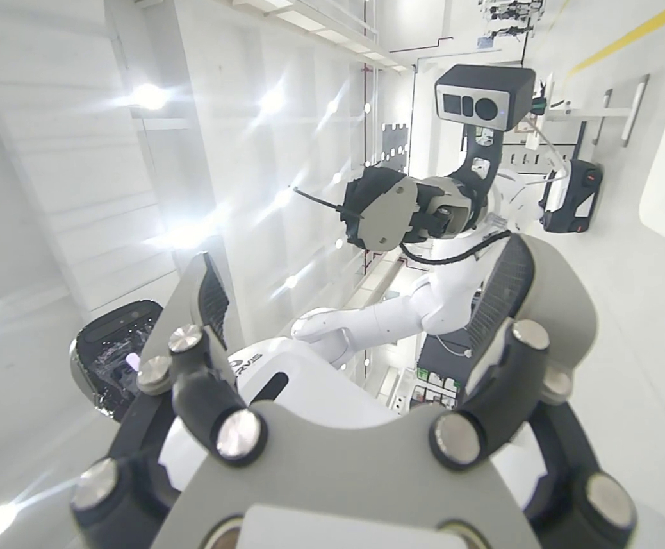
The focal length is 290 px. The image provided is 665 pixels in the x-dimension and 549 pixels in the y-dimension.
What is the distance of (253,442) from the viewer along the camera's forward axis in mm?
67

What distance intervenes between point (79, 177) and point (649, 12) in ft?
15.088

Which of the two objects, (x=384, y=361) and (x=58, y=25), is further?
(x=384, y=361)

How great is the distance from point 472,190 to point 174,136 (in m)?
4.166

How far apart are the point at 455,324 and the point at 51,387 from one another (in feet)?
14.337

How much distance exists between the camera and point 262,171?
460.1 centimetres

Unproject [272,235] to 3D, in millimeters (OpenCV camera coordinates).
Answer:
(-1071, -757, 5249)

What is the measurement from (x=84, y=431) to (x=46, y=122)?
3350mm

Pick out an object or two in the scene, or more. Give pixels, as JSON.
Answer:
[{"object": "tie", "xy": [313, 198]}]

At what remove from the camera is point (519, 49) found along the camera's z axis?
5.252 m

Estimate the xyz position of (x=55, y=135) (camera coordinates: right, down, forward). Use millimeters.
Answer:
(-2255, -1150, 2346)

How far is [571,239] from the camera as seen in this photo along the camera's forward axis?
100.04 inches

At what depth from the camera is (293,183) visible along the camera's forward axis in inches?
214.70

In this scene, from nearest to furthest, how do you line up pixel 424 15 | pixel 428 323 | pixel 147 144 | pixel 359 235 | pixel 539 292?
pixel 539 292 → pixel 359 235 → pixel 428 323 → pixel 147 144 → pixel 424 15

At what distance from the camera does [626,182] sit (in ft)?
5.712

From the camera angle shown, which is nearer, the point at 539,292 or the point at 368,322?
the point at 539,292

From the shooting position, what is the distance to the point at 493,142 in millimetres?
229

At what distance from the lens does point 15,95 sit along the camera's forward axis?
2.090 metres
